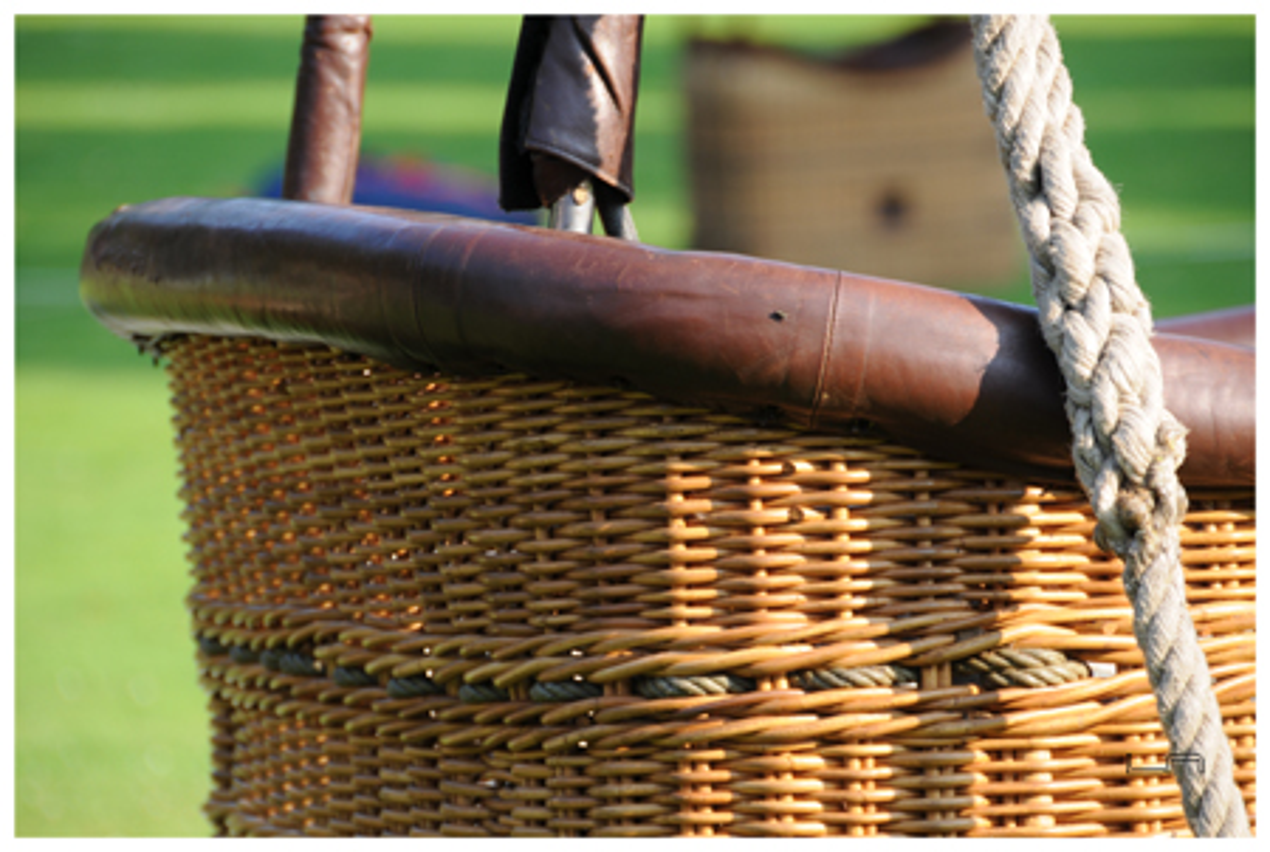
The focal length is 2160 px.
Prompt: Camera distance of the thick braided rope (meters)?
Response: 1.35 m

Prompt: please estimate depth for the wicker basket at (642, 540)
Report lengths in meters.
Response: 1.44 m

